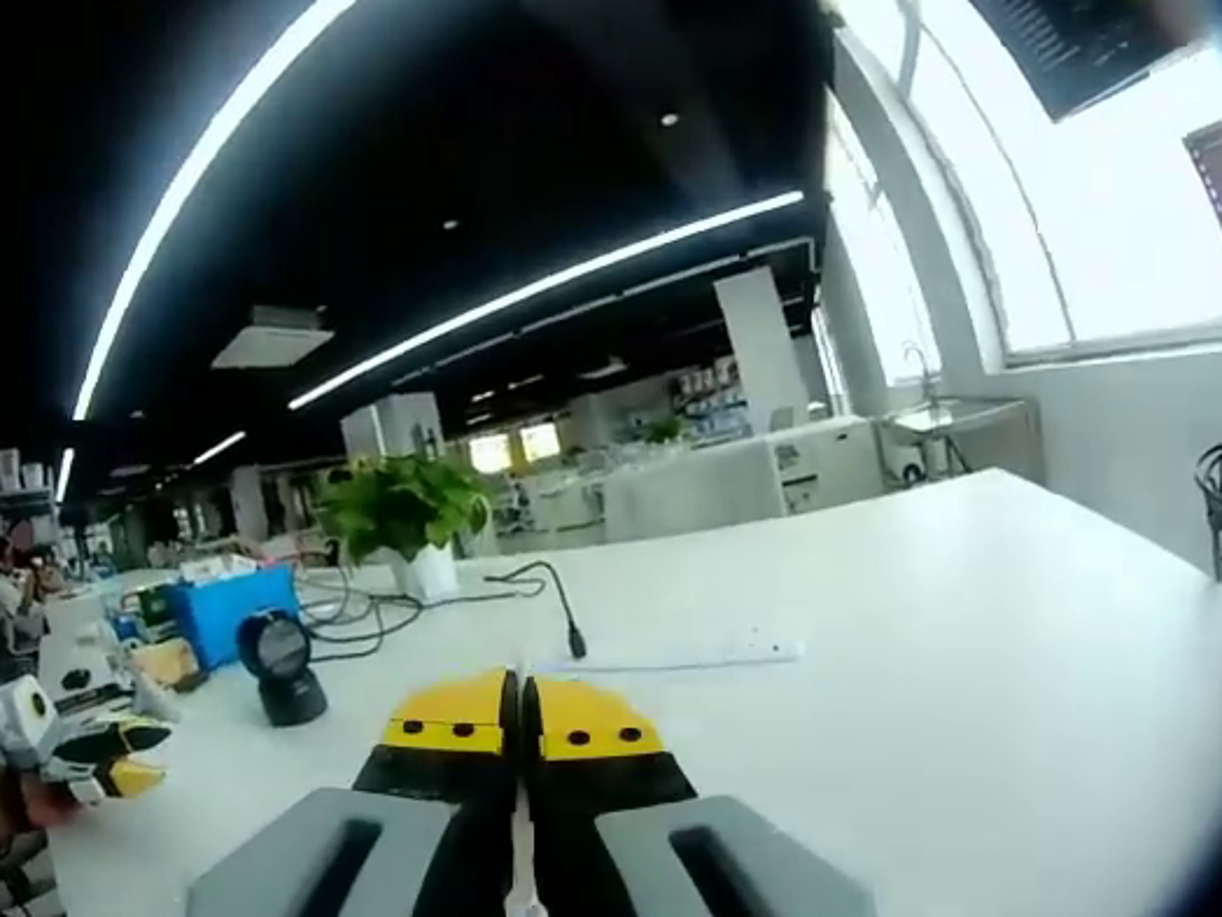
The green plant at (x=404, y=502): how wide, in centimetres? about 19.8 centimetres
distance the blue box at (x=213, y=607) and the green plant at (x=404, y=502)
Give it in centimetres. about 43.1 centimetres
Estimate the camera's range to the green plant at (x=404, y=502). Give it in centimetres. about 94.7 centimetres
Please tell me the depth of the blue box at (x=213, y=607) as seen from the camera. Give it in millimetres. about 661 millimetres
